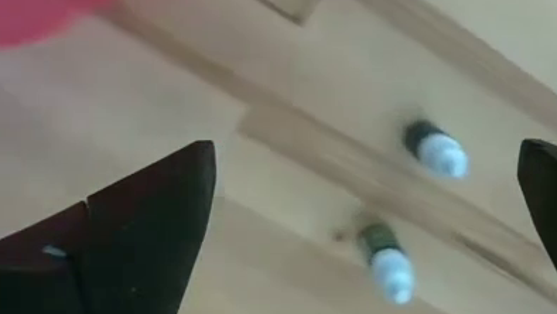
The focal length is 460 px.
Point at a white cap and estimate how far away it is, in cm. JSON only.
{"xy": [392, 266], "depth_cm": 20.3}
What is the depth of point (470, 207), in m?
0.24
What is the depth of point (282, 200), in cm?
22.7
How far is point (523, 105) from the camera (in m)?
0.24
